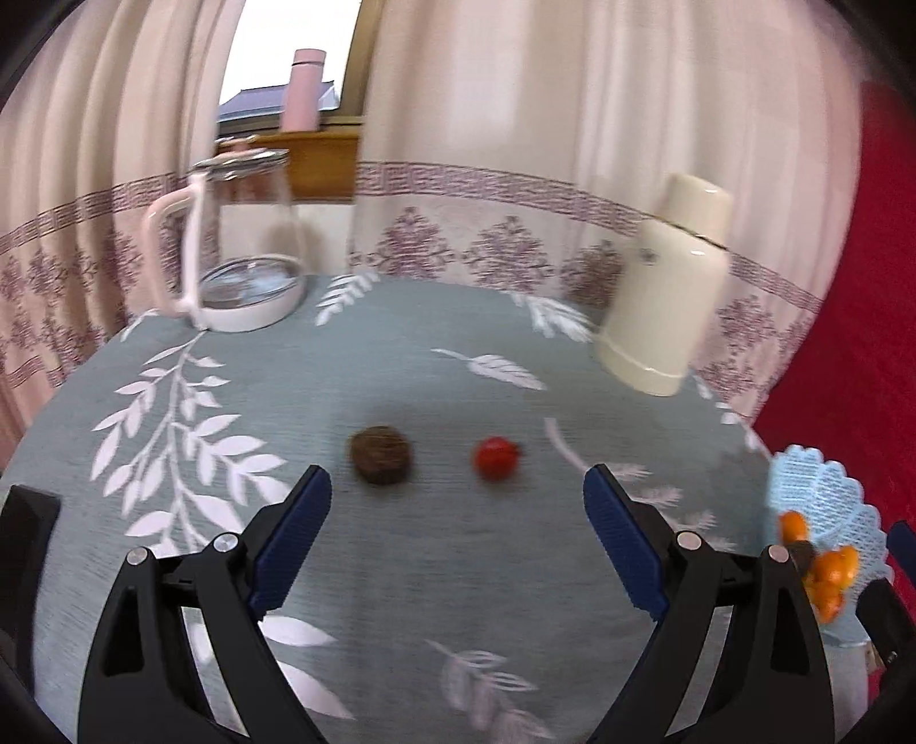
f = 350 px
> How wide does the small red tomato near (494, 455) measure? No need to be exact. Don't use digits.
One inch
